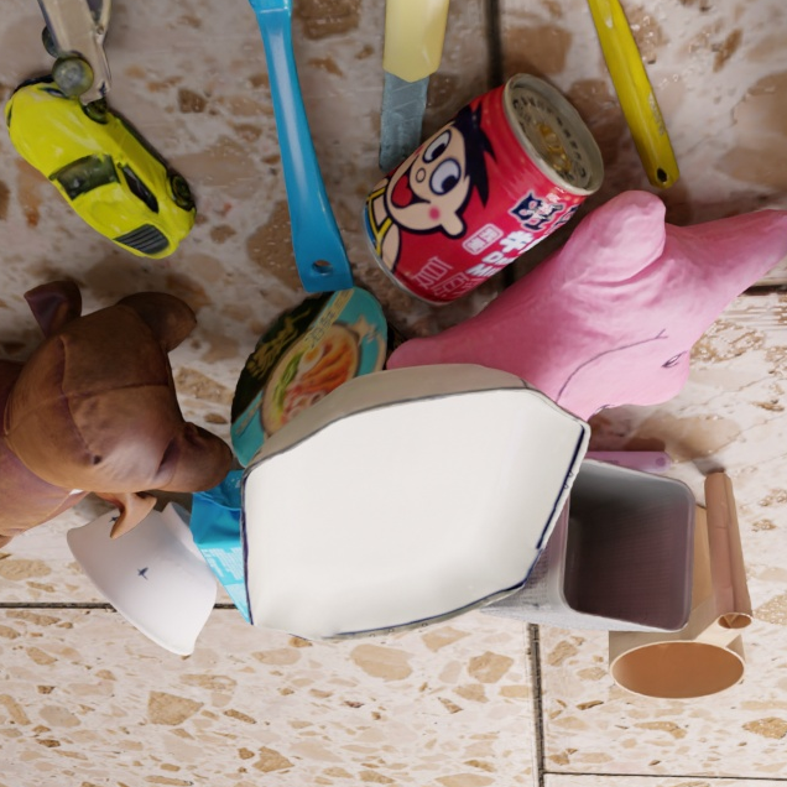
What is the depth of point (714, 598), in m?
0.680
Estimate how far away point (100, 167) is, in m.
0.524
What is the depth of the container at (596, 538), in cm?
69.2
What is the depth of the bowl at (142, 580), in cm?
77.4
